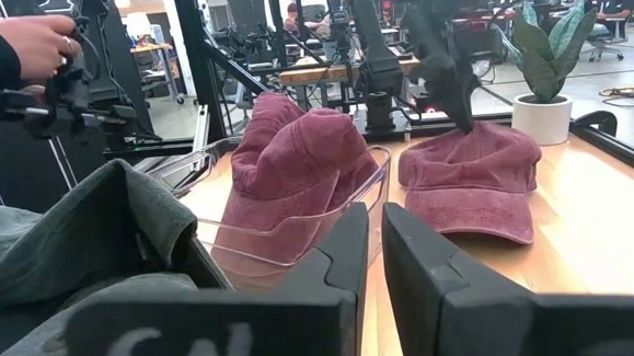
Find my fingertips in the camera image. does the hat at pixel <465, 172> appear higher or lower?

higher

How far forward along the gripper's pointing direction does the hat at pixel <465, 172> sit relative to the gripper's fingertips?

12.7 in

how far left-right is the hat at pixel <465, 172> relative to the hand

5.9 in right

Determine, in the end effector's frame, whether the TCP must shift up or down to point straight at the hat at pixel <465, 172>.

down

